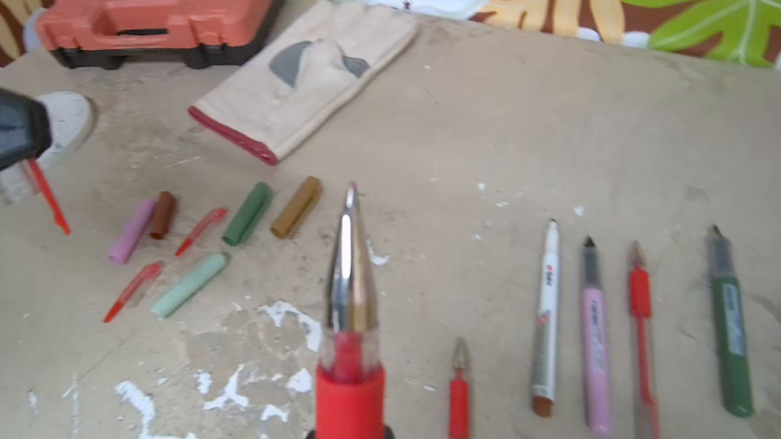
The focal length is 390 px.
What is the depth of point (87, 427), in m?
0.24
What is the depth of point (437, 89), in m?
0.39
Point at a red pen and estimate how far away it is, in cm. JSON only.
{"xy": [147, 273], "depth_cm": 30.0}
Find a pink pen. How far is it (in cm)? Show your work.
Pixel: (595, 349)
Endpoints: (591, 238), (598, 434)
Apparent span = sqrt((598 - 591)^2 + (434 - 238)^2) = 196 px
Physical span ≈ 12.0 cm
Distance from the camera = focal length * physical span / apparent span = 390 * 12.0 / 196 = 23.9 cm
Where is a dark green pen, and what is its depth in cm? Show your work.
Pixel: (724, 281)
Endpoints: (718, 228), (739, 416)
Apparent span = sqrt((739 - 718)^2 + (416 - 228)^2) = 189 px
Physical span ≈ 11.5 cm
Distance from the camera = focal length * physical span / apparent span = 390 * 11.5 / 189 = 23.7 cm
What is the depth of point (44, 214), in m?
0.35
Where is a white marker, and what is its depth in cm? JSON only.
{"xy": [545, 364], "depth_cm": 22.6}
